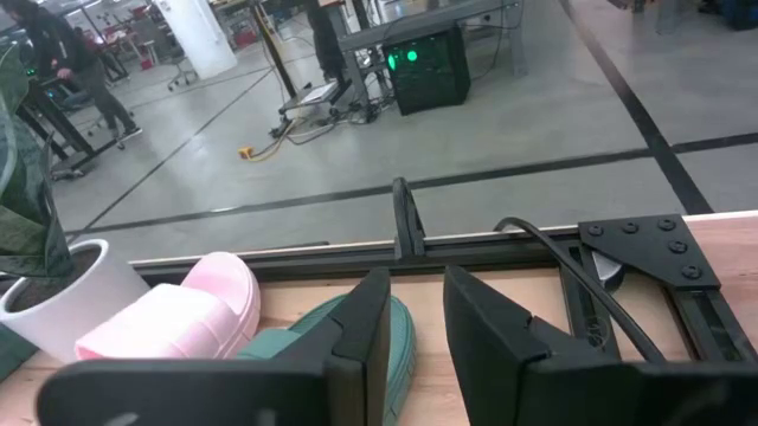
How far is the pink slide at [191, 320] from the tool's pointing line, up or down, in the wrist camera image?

10.7 centimetres down.

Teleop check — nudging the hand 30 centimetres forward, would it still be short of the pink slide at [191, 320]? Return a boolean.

False

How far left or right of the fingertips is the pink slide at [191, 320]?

14.3 centimetres left.

